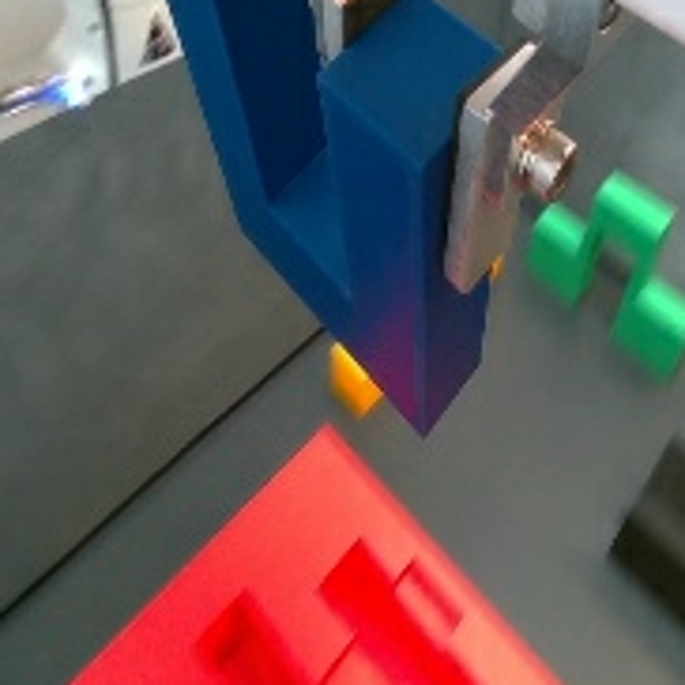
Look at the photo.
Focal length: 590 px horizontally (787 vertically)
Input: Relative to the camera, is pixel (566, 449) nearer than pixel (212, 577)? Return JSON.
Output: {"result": false}
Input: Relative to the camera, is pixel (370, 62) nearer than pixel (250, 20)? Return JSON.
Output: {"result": true}
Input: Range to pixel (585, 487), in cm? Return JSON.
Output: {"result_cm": 46.3}
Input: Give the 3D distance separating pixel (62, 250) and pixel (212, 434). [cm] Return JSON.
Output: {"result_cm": 15.1}
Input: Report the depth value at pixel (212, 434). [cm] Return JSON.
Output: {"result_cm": 48.2}
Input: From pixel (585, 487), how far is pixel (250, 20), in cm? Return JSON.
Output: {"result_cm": 40.5}
